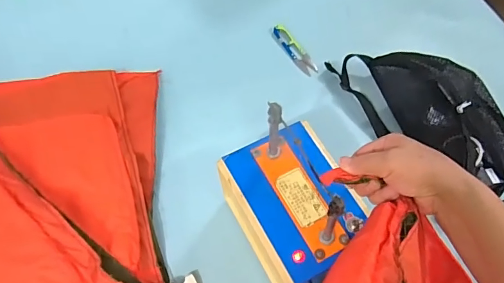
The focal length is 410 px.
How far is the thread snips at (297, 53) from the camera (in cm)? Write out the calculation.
Opposite edges: (274, 26), (314, 73)
Actual span ≈ 10.8 cm
Span in the image = sqrt((314 - 274)^2 + (73 - 26)^2) = 62 px
Distance = focal length * actual span / span in the image = 410 * 10.8 / 62 = 71.4 cm
